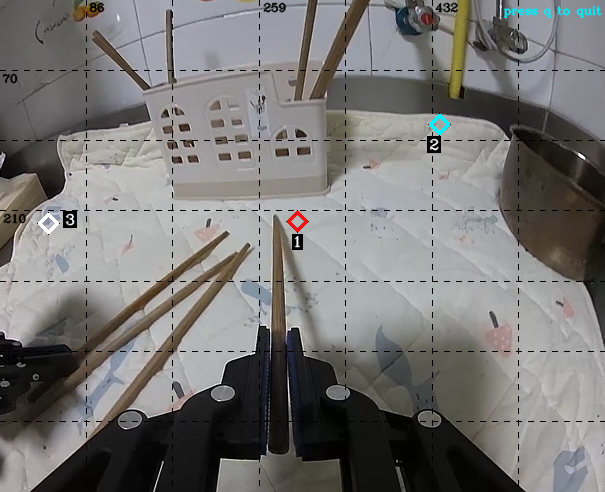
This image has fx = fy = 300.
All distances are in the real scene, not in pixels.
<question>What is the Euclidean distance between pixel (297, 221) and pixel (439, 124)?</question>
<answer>Straight line: 25.8 centimeters.</answer>
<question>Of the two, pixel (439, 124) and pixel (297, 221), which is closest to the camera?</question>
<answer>Pixel (297, 221), by the look of it.</answer>
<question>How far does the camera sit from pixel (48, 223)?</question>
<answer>33.0 centimeters.</answer>
